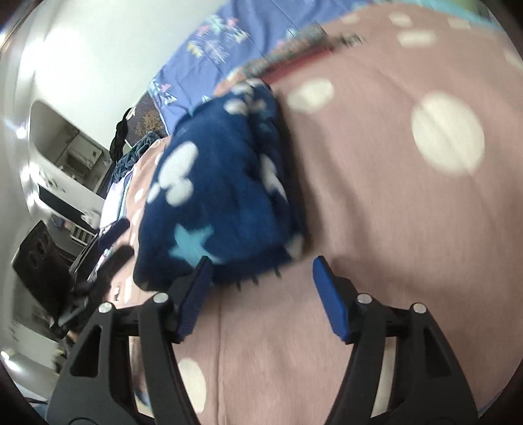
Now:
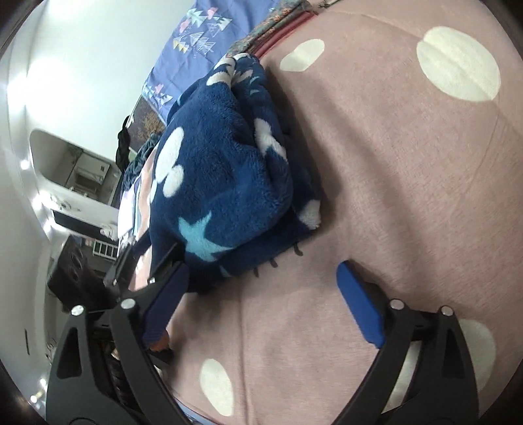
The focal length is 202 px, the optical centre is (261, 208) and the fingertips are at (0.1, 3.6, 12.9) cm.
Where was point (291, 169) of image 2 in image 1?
[290, 209]
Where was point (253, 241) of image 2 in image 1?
[245, 260]
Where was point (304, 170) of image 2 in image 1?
[296, 209]
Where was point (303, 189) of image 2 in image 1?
[293, 225]
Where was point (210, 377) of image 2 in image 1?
[185, 374]
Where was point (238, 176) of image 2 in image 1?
[243, 205]
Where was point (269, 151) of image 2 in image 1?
[275, 191]
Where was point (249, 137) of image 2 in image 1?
[257, 172]
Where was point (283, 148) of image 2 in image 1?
[280, 189]
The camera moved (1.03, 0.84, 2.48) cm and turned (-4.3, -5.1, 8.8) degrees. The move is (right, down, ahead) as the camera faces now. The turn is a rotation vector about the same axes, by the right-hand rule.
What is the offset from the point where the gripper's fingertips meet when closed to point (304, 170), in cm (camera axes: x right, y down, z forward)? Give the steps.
Match in image 1: (296, 209)
Lens distortion: too large to triangulate
Estimated depth ≈ 12.9 cm
Right of the camera = (x - centre x) * depth / focal length = (304 - 261) * 12.9 / 202 = 2.7 cm
Down from the camera = (y - centre y) * depth / focal length = (170 - 208) * 12.9 / 202 = -2.4 cm
Offset = (right, down, depth) - fingertips = (2.7, -2.4, 12.9) - (0.1, 3.6, 12.9) = (2.6, -6.0, 0.0) cm
Between the fingers? no
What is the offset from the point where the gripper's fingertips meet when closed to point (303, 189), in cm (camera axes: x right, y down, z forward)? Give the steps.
Match in image 1: (293, 225)
Lens distortion: small
Without the rotation = (293, 225) rotated by (4.3, 5.1, -8.8) degrees = (313, 203)
Disparity in y = 203 - 189 = 14 px
Pixels from centre = 203 - 208 = -5 px
Depth = (focal length * move down - pixels from centre * move ahead) / disparity = (202 * 0.84 - (-5) * 2.48) / 14 = (169.68 - (-12.4)) / 14 = 182.08 / 14 = 13.0 cm
Right of the camera = (x - centre x) * depth / focal length = (303 - 261) * 13.0 / 202 = 2.7 cm
Down from the camera = (y - centre y) * depth / focal length = (189 - 208) * 13.0 / 202 = -1.2 cm
Offset = (right, down, depth) - fingertips = (2.7, -1.2, 13.0) - (0.1, 3.6, 12.9) = (2.6, -4.8, 0.1) cm
Between the fingers? no
